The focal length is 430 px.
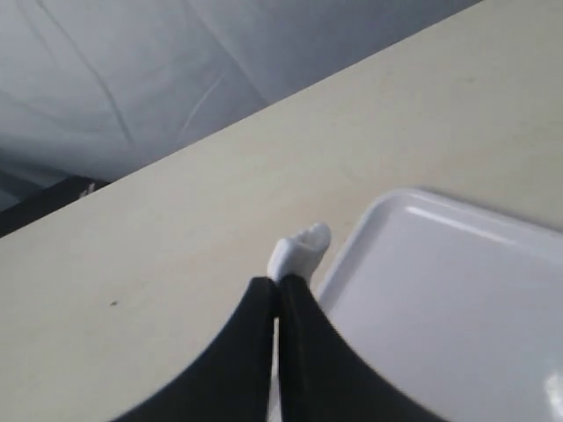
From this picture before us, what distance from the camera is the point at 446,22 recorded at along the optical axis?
1.428 ft

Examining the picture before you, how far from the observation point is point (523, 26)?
1.264 ft

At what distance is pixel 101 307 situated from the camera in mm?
470

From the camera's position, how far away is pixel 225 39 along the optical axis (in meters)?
0.575

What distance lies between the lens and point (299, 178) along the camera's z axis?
0.427 m

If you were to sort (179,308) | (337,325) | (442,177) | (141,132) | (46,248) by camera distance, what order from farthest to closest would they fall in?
(141,132), (46,248), (179,308), (442,177), (337,325)

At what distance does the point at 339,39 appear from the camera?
0.582m

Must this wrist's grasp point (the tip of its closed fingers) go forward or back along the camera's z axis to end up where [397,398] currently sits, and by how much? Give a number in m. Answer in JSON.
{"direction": "back", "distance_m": 0.055}

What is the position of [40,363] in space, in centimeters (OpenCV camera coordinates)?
(-25.7, 18.4, 47.0)

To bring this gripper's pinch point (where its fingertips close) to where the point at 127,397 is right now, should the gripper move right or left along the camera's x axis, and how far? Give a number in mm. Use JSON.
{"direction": "left", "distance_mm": 135}

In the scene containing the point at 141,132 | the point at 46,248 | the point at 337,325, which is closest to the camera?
the point at 337,325

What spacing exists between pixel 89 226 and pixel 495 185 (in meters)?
0.472

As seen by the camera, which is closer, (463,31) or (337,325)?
(337,325)

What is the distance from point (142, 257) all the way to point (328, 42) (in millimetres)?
365

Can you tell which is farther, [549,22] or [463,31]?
[463,31]

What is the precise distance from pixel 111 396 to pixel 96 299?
4.58 inches

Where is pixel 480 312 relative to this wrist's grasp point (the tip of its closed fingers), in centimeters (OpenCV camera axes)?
(13.1, 4.7, 16.5)

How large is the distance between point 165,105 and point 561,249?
556 mm

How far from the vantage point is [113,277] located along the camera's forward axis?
1.595 ft

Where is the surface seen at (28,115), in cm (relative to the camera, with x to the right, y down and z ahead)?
(-38.7, -11.8, 67.3)

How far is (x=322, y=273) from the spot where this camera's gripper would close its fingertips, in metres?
0.244

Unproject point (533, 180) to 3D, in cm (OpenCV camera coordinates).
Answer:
(18.2, -0.8, 31.4)

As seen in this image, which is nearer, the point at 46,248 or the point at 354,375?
the point at 354,375

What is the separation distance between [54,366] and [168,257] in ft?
0.539

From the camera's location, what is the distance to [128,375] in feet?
1.326

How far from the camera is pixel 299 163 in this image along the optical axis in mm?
437

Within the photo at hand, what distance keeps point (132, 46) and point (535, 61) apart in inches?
18.47
